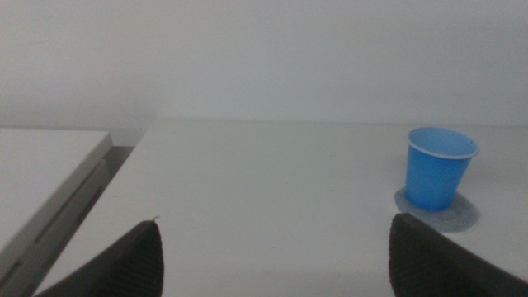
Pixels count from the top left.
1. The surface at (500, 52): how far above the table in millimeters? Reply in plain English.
Its height is 120mm.
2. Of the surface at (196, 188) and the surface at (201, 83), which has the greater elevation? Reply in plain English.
The surface at (201, 83) is higher.
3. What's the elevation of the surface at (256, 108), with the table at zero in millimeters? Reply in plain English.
Its height is 22mm.
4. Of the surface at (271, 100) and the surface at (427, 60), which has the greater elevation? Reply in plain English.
The surface at (427, 60) is higher.
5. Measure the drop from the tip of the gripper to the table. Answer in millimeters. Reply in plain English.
I'd estimate 177mm.
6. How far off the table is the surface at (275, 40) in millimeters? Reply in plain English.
It's 136mm up.
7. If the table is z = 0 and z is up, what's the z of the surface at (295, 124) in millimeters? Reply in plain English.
It's 0mm up.
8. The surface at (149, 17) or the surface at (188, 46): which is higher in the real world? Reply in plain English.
The surface at (149, 17) is higher.
